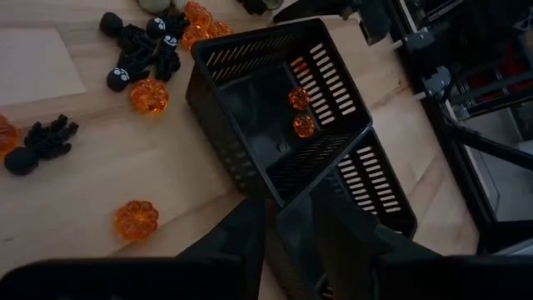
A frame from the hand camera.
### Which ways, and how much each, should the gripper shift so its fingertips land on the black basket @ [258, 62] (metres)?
Left by 0.020 metres, up by 0.048 metres, forward by 0.157 metres

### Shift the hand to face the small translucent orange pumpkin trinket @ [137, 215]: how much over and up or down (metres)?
Left by 0.086 metres, down by 0.032 metres

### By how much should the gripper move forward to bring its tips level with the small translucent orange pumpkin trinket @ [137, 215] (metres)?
0.037 metres

